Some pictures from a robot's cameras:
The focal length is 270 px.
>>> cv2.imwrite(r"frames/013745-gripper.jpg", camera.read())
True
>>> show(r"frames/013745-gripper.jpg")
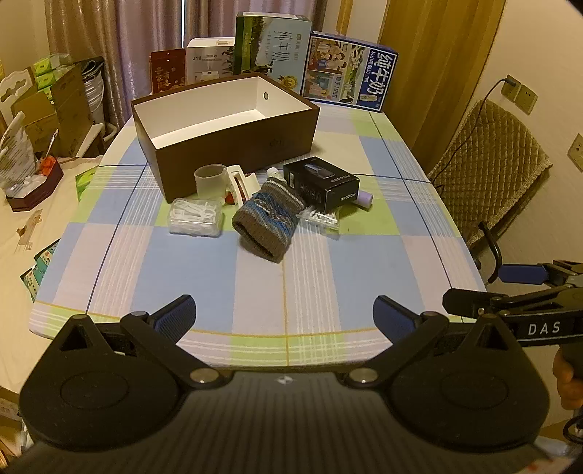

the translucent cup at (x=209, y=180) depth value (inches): 16.4
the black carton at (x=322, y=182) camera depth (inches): 17.4
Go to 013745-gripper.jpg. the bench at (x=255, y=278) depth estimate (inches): 15.3
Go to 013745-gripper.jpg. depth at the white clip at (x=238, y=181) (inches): 18.6
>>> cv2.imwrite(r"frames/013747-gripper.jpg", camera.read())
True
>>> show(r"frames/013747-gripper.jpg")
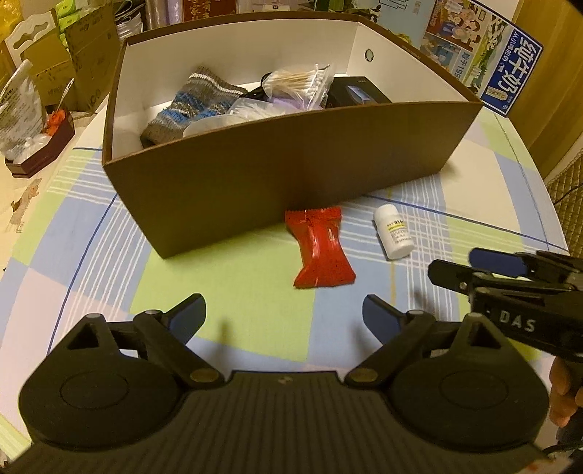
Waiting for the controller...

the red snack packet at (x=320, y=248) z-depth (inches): 8.2
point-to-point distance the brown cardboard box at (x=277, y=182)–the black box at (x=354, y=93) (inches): 7.6
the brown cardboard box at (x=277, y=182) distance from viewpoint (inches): 7.7
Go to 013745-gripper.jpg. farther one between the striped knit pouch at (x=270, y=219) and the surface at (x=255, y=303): striped knit pouch at (x=270, y=219)
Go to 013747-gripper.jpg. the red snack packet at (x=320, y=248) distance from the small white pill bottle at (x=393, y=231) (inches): 2.9
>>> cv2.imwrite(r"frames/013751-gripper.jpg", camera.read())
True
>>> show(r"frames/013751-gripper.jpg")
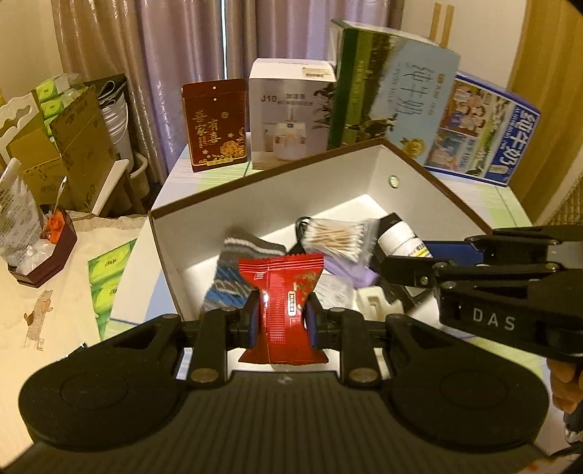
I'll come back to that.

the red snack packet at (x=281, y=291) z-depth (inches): 5.5
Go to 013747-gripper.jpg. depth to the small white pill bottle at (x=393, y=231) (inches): 9.0
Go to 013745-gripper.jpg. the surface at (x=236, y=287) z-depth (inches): 14.7
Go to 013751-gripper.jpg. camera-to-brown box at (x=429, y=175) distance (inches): 12.8
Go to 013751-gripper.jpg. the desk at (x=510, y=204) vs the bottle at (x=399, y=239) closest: bottle
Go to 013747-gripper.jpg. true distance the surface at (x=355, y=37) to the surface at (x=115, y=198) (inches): 16.3
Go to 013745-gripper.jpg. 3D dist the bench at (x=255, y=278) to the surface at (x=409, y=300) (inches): 9.6
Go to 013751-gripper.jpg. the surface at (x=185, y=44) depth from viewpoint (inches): 41.5
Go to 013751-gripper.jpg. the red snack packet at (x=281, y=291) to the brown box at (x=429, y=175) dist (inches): 11.5
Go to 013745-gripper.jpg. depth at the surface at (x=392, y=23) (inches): 25.6
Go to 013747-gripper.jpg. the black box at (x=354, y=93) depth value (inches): 11.7
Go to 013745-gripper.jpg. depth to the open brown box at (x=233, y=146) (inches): 18.2
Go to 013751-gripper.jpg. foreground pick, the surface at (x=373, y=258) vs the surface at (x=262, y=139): surface at (x=373, y=258)
